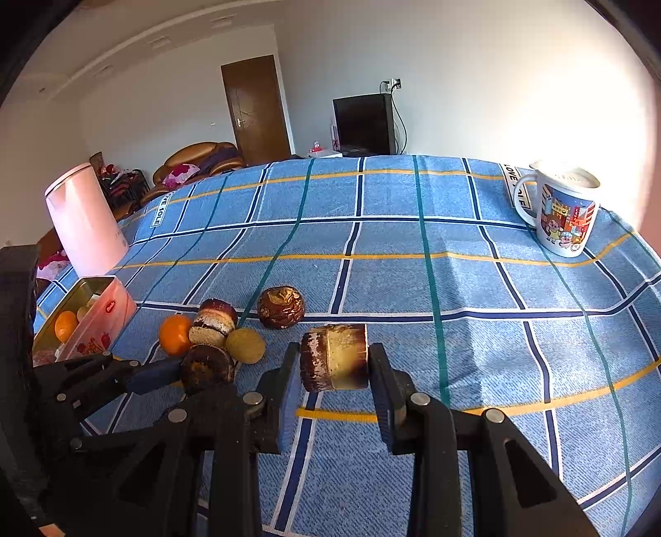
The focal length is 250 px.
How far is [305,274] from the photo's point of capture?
0.24 meters

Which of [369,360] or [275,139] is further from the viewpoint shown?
[275,139]

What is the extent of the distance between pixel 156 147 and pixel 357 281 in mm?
4466

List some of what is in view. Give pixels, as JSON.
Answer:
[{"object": "printed mug", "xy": [564, 215]}, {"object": "pink kettle", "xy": [86, 223]}]

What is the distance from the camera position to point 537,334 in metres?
0.15

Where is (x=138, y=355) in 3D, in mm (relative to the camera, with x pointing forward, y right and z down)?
(181, -185, 67)

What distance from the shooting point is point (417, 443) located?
6.2 centimetres

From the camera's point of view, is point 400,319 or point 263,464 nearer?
point 263,464

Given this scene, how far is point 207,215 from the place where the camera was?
0.37 metres

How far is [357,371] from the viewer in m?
0.11

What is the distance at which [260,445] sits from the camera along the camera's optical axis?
0.06 meters

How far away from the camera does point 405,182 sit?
0.32 meters

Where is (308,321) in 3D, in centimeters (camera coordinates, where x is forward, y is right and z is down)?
(19.6, -1.9, 2.9)

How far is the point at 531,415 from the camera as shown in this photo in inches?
4.09

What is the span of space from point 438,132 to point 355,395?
1476mm

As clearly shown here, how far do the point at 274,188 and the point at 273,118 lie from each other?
4.29 metres

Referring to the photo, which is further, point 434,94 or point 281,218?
point 434,94

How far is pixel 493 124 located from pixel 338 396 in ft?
4.15
